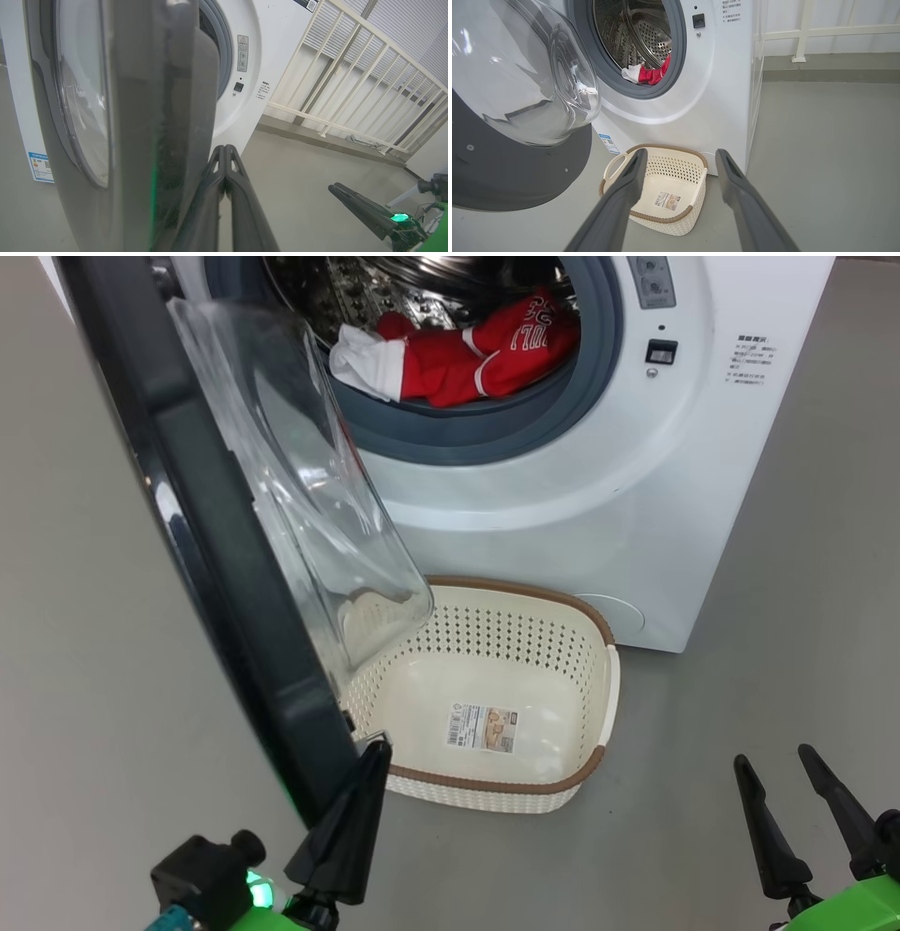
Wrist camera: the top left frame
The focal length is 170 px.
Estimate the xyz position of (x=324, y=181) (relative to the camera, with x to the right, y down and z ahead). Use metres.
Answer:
(0.623, 0.367, 1.054)

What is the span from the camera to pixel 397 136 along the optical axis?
1744 millimetres

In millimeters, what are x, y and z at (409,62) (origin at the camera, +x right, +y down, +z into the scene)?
(1470, -486, 1277)

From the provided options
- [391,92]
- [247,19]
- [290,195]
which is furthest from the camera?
[391,92]

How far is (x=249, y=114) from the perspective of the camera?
460mm

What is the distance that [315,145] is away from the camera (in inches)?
58.29

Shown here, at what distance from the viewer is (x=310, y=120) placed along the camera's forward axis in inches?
62.78

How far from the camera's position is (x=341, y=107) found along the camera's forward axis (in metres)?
1.464

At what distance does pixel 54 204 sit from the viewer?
17.82 inches

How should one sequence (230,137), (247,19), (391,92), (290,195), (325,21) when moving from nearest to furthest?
(247,19) < (230,137) < (290,195) < (325,21) < (391,92)

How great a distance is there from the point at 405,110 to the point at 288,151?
4.554 feet

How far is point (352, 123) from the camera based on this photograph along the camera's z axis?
5.222 ft

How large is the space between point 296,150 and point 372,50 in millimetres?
962

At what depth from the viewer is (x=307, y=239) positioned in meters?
0.650

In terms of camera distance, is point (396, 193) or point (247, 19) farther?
point (396, 193)

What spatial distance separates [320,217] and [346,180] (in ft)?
1.839

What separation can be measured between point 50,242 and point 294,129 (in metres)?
1.531

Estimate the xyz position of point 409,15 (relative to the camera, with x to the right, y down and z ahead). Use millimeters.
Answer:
(1408, -816, 1190)

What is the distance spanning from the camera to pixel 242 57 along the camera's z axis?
39.7 centimetres

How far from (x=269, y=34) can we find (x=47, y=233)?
71.4 centimetres

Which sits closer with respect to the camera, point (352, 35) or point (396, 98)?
point (352, 35)

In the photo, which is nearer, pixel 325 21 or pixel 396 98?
pixel 325 21

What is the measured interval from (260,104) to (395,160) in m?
2.266
